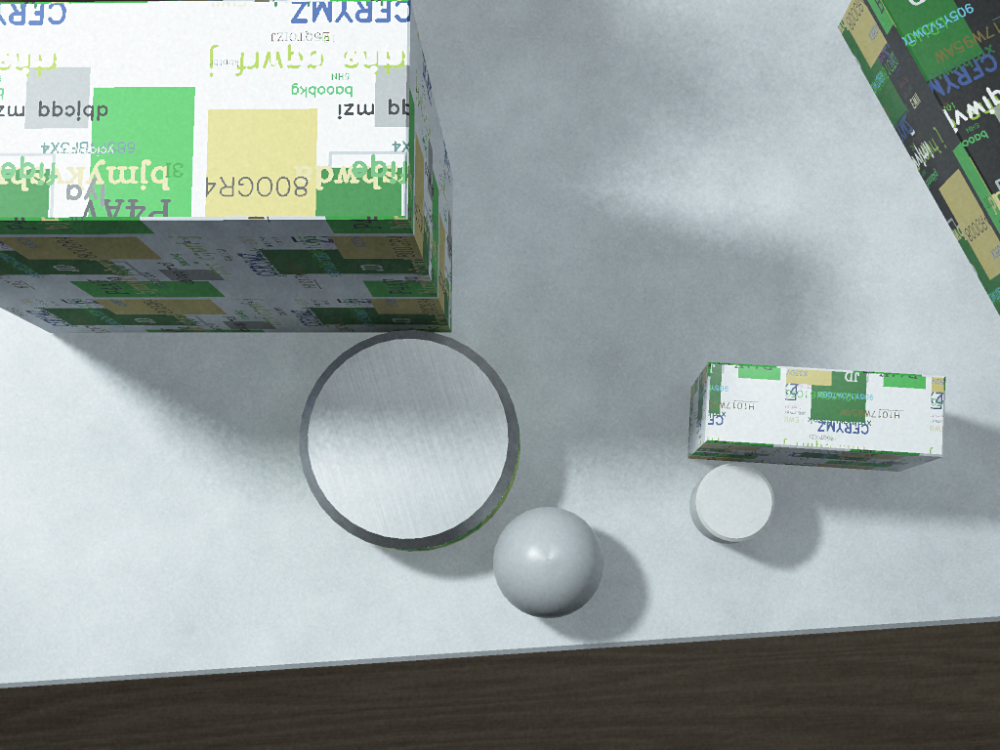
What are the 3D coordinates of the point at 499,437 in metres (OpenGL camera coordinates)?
(0.000, -0.024, -0.596)

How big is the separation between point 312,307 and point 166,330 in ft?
0.282

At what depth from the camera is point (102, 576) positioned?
62.9 centimetres

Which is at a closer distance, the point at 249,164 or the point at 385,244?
the point at 249,164

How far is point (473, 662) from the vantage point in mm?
1456

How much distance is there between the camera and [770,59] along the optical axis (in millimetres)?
649

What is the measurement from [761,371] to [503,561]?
0.121m

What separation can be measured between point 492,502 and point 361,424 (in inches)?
2.30

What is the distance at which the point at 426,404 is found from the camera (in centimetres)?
59.9

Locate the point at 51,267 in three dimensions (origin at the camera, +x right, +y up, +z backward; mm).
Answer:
(-147, 35, -510)

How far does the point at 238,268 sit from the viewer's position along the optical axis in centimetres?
51.0

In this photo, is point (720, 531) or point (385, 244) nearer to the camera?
point (385, 244)

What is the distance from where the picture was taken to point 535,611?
0.591 meters

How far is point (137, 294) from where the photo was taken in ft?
1.827

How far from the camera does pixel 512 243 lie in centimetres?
64.2

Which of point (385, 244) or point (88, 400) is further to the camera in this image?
point (88, 400)

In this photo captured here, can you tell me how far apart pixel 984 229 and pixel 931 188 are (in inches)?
1.62
